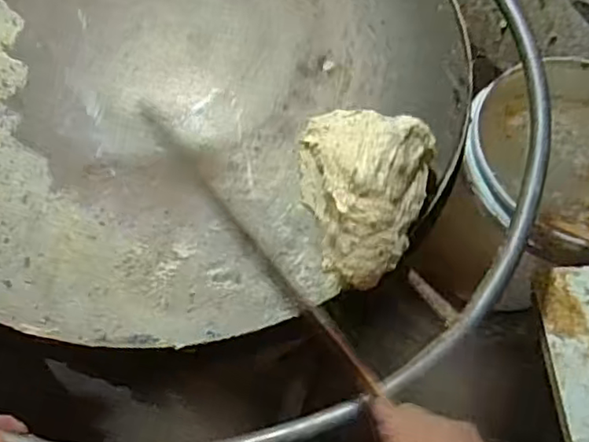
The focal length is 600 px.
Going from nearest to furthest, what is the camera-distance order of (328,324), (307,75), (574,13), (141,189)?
(328,324) < (141,189) < (307,75) < (574,13)

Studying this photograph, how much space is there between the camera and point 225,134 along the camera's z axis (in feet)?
1.888

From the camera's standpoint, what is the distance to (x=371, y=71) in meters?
0.626

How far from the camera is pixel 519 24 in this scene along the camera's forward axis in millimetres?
705

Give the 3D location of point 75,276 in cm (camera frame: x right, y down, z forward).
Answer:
(-19.1, 4.8, 50.5)

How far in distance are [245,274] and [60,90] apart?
0.265m

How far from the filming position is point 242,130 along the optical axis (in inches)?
22.85

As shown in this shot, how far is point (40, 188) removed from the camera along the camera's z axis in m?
0.534

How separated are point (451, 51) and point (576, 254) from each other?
0.327 meters

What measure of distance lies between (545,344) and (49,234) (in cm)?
53.8

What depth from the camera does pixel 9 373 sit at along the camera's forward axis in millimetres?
1181

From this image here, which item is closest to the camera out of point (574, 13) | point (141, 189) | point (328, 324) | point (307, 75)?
point (328, 324)

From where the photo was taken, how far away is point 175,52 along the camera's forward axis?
2.002ft

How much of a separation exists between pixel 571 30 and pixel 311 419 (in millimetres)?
778

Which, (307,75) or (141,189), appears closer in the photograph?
(141,189)

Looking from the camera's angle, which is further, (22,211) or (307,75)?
(307,75)

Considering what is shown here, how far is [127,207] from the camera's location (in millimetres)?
535

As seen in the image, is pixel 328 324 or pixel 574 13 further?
pixel 574 13

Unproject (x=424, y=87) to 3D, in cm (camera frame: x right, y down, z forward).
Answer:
(12.7, -13.4, 62.2)

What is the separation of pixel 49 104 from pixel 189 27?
16.8cm

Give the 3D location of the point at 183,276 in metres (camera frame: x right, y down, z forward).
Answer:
(-0.097, 0.048, 0.515)

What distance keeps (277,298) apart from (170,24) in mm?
316

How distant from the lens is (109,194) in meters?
0.538
